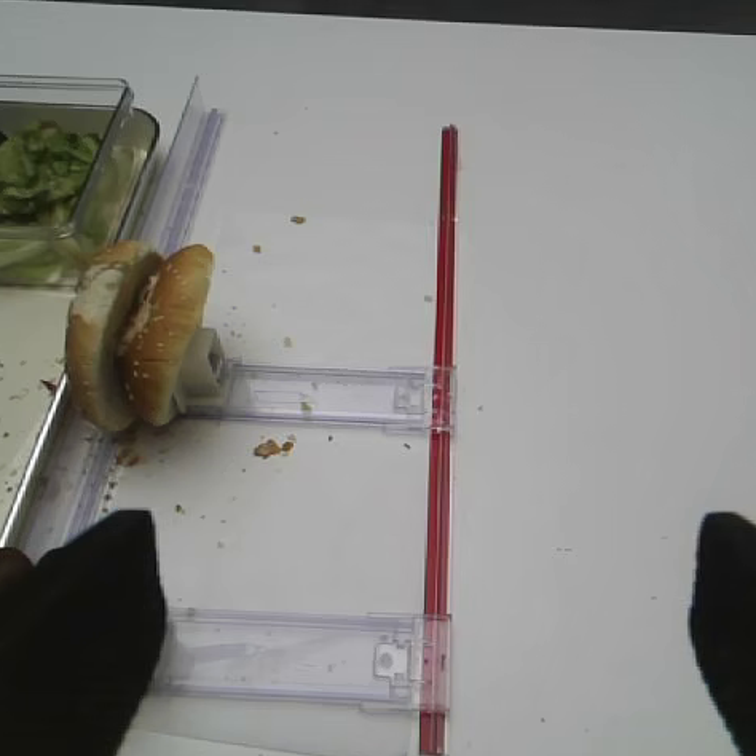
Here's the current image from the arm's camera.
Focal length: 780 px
**How far apart are the fingertips and the red strip at (441, 484)? Reply in plain English.**
Roughly 25.7 cm.

**Distance of the bun at (122, 268) from the gripper fingertips? Reply in plain English.**
26.2 cm in a straight line.

